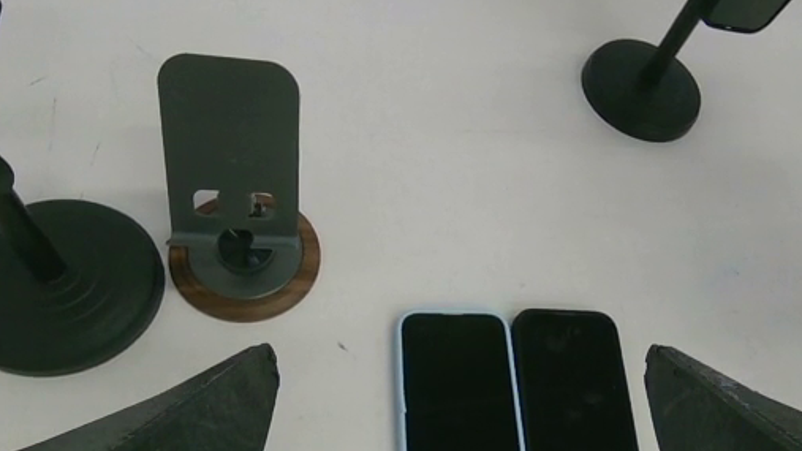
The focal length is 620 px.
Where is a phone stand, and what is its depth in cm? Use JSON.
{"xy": [247, 203], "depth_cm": 33.4}
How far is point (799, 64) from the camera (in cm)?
64.2
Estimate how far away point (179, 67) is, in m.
0.29
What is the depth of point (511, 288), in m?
0.44
